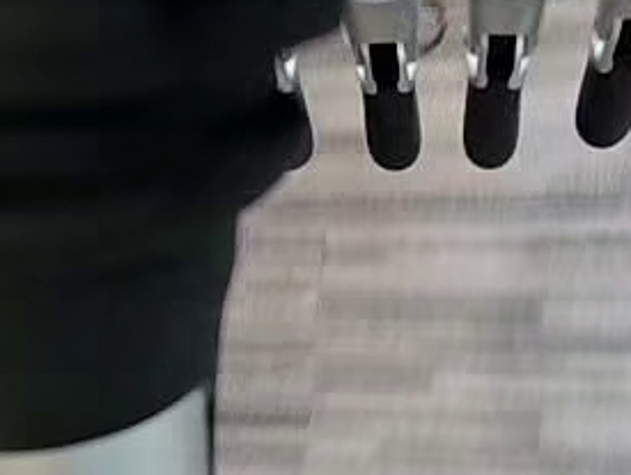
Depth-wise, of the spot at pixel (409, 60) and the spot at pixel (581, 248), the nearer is the spot at pixel (409, 60).
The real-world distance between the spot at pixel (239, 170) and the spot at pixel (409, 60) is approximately 0.118 metres.
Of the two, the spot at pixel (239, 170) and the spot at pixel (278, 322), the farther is the spot at pixel (278, 322).
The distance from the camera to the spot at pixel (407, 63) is 0.174 metres.
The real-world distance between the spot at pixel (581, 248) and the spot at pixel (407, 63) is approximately 0.503 metres.
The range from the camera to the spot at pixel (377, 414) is 0.626 metres.
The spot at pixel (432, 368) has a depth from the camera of 0.626 metres.
